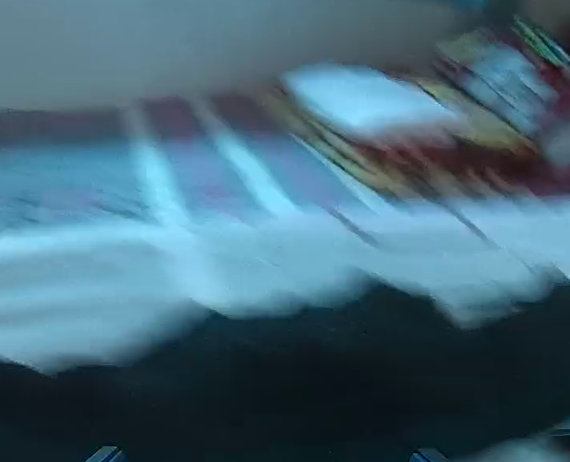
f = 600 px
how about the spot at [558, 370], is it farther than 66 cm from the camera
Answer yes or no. No
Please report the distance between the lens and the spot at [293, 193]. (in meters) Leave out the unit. 1.204
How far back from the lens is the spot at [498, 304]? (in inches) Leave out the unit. 12.7
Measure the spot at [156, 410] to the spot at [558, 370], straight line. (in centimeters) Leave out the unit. 19.0
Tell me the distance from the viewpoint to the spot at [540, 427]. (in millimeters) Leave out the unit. 227
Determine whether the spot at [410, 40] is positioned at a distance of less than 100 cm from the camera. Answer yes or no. No
